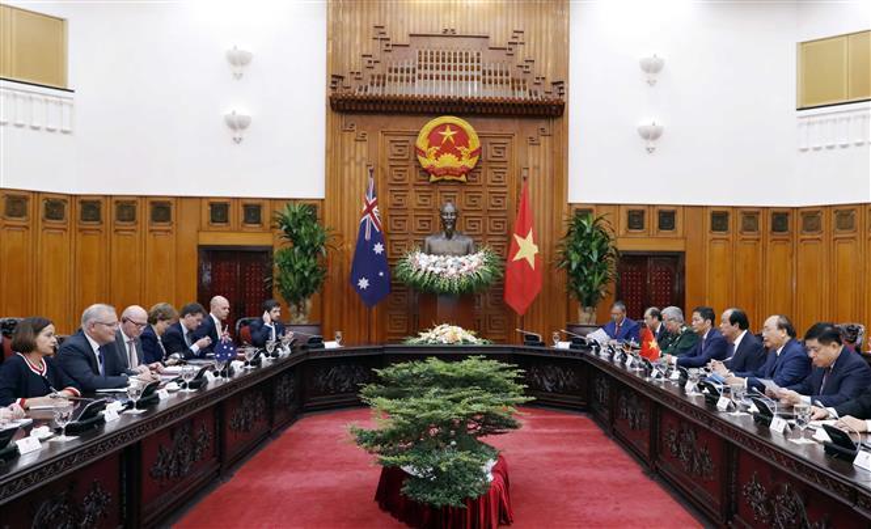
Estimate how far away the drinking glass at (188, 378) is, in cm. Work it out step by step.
Edge pixels: (190, 365), (185, 392)
True size ~ 17.3 cm
Apparent size = sqrt((190 - 185)**2 + (392 - 365)**2) = 27 px
Focal length ~ 710 px
Distance = focal length * true size / apparent size = 710 * 17.3 / 27 = 454.9 cm
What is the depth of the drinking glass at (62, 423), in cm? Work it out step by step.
Edge pixels: (63, 400), (63, 442)
True size ~ 17.9 cm
Apparent size = 442 - 400 = 42 px
Distance = focal length * true size / apparent size = 710 * 17.9 / 42 = 302.6 cm
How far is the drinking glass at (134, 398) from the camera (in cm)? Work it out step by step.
Edge pixels: (138, 380), (134, 414)
True size ~ 18.5 cm
Apparent size = sqrt((138 - 134)**2 + (414 - 380)**2) = 34 px
Distance = focal length * true size / apparent size = 710 * 18.5 / 34 = 386.3 cm
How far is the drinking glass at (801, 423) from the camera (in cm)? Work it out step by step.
Edge pixels: (801, 404), (801, 439)
True size ~ 16.2 cm
Apparent size = 439 - 404 = 35 px
Distance = focal length * true size / apparent size = 710 * 16.2 / 35 = 328.6 cm
